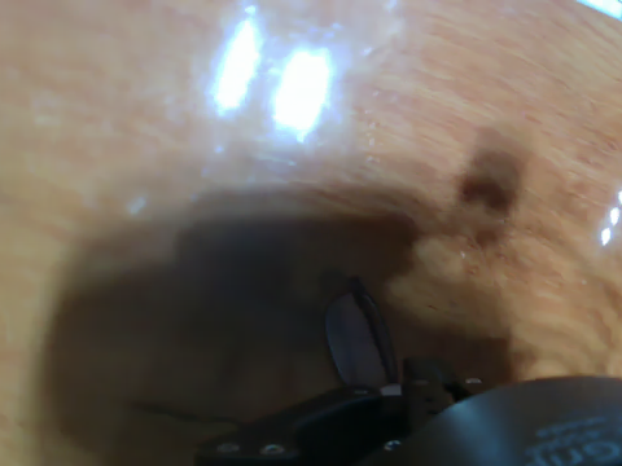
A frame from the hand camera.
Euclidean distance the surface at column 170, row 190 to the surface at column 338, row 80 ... 81 mm
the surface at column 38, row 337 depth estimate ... 242 mm
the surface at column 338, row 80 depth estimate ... 238 mm
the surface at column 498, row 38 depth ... 241 mm
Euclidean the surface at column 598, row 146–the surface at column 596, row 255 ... 48 mm
